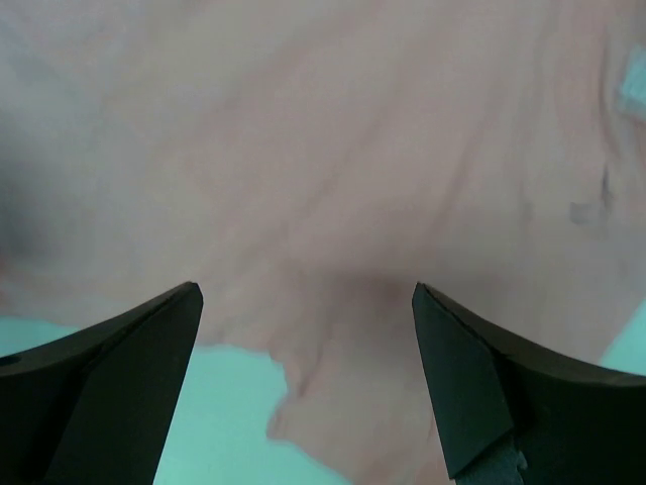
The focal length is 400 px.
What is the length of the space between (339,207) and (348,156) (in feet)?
0.127

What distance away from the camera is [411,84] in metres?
0.272

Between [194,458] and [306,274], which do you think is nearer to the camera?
[306,274]

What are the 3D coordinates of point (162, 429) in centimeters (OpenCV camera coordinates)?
(-4.8, 5.4, 11.6)

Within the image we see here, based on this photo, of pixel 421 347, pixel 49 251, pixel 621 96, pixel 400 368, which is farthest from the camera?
pixel 49 251

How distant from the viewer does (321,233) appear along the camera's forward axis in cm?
30.7

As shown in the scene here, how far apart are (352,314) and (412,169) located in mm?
121

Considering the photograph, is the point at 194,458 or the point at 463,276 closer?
the point at 463,276

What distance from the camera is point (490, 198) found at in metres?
0.274

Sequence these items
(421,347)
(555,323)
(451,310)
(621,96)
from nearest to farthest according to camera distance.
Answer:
(451,310) → (421,347) → (621,96) → (555,323)

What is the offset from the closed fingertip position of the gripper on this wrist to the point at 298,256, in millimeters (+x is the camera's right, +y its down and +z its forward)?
(-14, -11, 165)

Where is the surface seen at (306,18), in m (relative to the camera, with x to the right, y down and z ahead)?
(-0.012, -0.164, 0.280)

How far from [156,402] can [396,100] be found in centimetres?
24.2

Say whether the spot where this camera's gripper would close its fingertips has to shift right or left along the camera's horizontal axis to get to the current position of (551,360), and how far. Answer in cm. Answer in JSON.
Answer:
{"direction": "right", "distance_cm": 5.3}

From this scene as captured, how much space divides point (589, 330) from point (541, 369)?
0.834 feet

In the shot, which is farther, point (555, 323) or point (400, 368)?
point (400, 368)

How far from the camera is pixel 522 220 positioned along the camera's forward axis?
0.273 meters

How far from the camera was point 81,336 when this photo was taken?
0.092m

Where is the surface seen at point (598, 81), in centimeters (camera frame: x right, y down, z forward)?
(17.4, -10.6, 24.7)

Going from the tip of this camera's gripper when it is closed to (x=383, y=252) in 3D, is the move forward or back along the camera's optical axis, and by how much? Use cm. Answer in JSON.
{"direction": "forward", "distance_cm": 15.0}

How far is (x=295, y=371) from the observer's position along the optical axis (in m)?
0.335

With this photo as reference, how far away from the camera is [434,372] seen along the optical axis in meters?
0.124

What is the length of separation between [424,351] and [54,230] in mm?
372

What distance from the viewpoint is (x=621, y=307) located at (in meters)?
0.269

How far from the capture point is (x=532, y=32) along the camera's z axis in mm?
250

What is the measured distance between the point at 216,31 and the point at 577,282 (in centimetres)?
31.9

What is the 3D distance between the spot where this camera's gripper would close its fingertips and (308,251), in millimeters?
163
